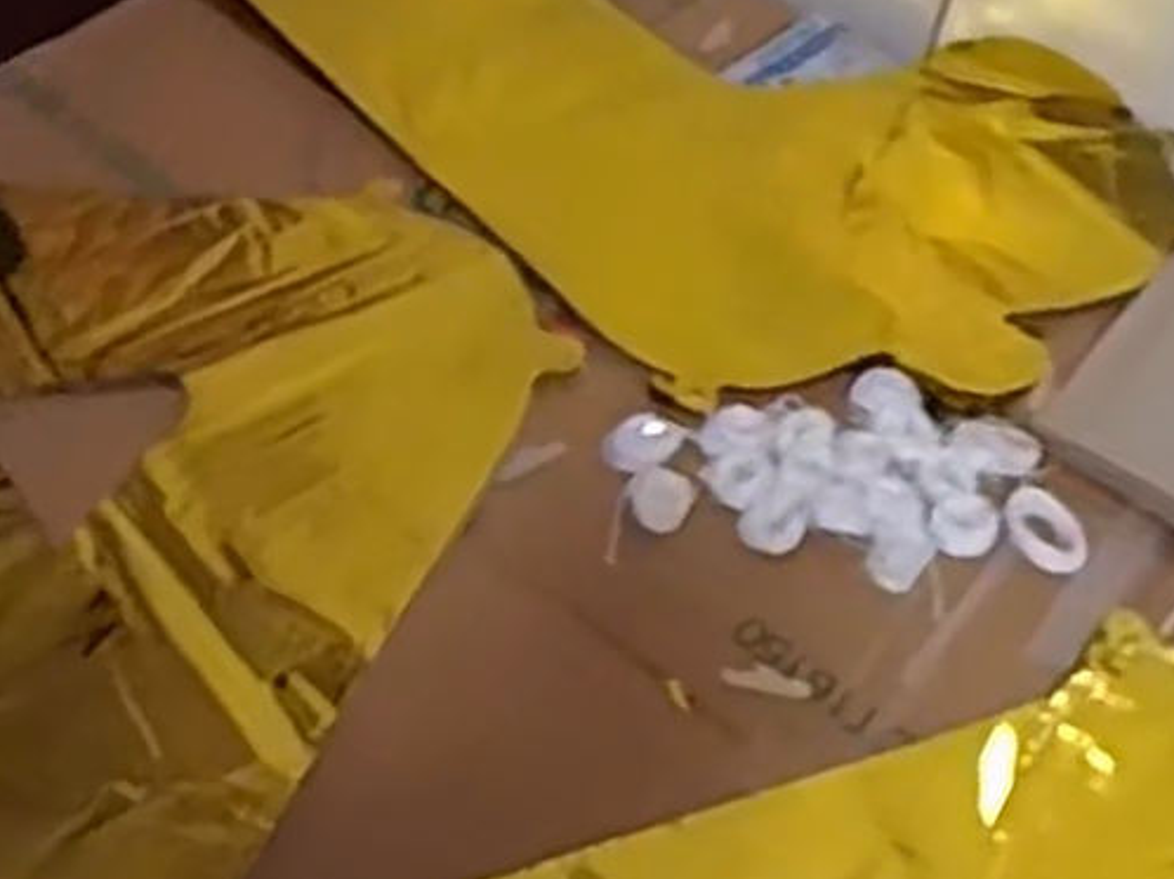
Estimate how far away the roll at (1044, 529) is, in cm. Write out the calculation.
Edges: (1010, 491), (1080, 570)
True size ≈ 3.4 cm
Size in pixels = √((1080 − 1010)² + (570 − 491)²) = 106 px
Focal length ≈ 1750 px
Distance = focal length × true size / size in pixels = 1750 × 3.4 / 106 = 56.1 cm
